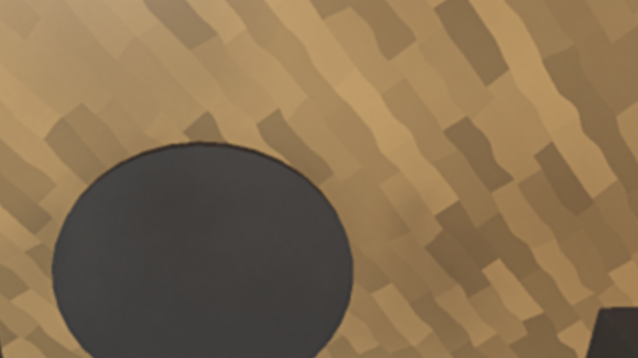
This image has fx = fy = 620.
(1) How far into the scene is the surface at x=108, y=185, counting from the camera?
(A) 0.099 metres (B) 0.178 metres
Solution: B
(2) Depth reading at the coaster at x=202, y=270?
(A) 0.195 metres (B) 1.734 metres (C) 0.404 metres (D) 0.837 metres
Solution: A
(3) Determine the distance from the surface at x=108, y=185 to the surface at x=140, y=82.
(A) 0.033 metres (B) 0.258 metres (C) 0.065 metres (D) 0.129 metres
Solution: A
(4) Identify the one closer to the camera: the surface at x=566, y=247 or the surface at x=119, y=194.
(A) the surface at x=566, y=247 (B) the surface at x=119, y=194
Solution: B
